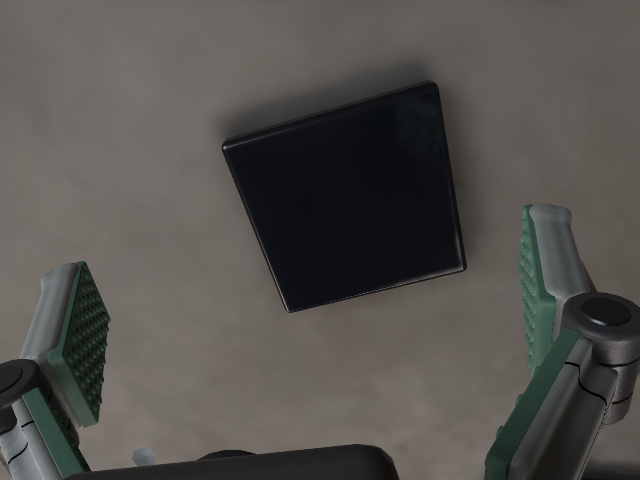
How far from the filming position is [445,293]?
9.54 inches

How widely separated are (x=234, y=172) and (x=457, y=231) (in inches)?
3.97

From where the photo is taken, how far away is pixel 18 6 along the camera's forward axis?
0.580 feet

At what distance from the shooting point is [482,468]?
0.31 m

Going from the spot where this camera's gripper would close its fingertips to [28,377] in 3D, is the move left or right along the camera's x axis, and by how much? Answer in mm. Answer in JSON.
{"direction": "left", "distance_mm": 60}

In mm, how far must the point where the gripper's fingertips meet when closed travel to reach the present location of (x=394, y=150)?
68

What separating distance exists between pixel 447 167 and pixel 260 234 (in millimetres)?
85

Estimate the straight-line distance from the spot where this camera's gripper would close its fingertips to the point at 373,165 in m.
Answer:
0.06

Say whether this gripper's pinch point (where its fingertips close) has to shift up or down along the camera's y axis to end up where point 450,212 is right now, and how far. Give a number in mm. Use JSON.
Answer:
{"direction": "up", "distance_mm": 20}

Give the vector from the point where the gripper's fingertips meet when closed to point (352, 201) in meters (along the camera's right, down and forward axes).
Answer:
(0.019, -0.025, 0.048)

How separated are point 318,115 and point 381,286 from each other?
86mm

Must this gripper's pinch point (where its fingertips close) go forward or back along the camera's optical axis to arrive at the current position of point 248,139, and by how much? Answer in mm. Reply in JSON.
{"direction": "forward", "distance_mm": 35}

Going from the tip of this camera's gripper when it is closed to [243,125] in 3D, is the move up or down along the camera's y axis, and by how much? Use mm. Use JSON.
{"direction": "up", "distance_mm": 56}

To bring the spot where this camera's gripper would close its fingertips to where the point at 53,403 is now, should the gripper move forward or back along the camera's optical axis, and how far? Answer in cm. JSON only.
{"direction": "back", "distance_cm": 4.6}

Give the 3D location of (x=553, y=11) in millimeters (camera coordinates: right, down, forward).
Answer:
(88, -86, 181)

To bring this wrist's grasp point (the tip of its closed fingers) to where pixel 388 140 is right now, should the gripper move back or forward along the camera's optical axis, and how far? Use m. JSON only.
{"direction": "forward", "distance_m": 0.035}

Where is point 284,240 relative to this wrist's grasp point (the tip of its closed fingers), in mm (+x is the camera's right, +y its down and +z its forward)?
(-11, -8, 57)

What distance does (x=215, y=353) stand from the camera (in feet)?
0.85

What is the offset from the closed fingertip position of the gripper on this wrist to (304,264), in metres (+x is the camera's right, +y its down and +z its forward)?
(-0.002, 0.003, 0.063)

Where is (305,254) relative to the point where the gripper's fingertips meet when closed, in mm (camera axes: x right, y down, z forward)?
(-2, -1, 60)
